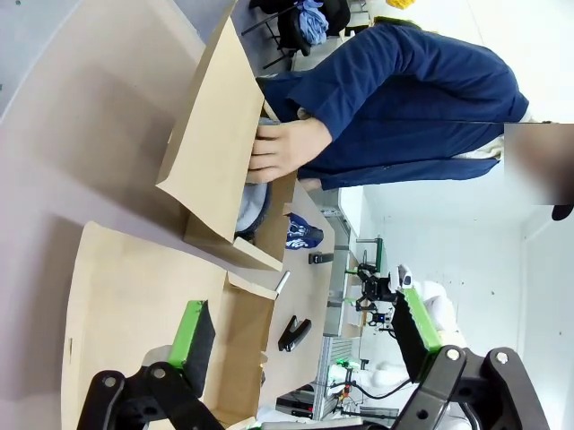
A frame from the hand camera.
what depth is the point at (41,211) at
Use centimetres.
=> 24.7 centimetres
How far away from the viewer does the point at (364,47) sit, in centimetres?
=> 48.5 centimetres
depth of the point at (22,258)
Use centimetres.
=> 22.6 centimetres
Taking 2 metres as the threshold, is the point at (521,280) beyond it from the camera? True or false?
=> true
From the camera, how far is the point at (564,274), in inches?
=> 81.7 inches
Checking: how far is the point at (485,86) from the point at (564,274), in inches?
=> 103.8 inches
